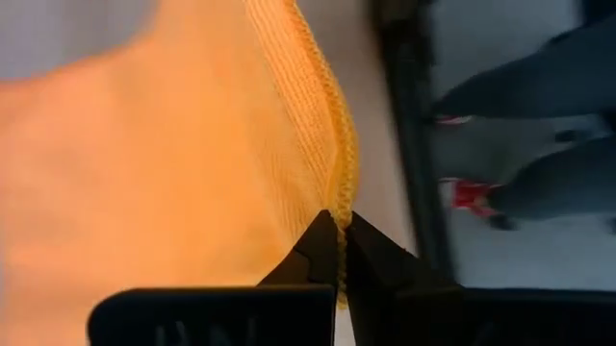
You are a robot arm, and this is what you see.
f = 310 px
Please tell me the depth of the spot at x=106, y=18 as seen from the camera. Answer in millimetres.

241 mm.

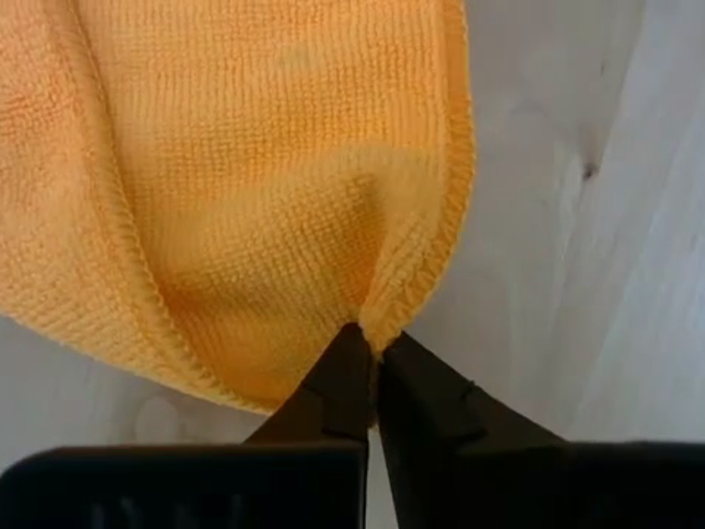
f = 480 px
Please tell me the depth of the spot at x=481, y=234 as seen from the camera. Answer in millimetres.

102 mm.

